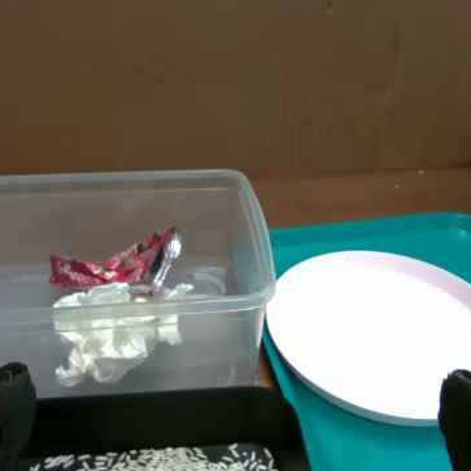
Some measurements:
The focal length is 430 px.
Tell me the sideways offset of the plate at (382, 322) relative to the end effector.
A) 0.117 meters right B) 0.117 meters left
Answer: A
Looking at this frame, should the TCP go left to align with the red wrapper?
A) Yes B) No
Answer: A
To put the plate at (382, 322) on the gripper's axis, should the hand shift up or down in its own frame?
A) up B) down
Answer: B
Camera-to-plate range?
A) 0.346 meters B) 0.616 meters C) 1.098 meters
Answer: A
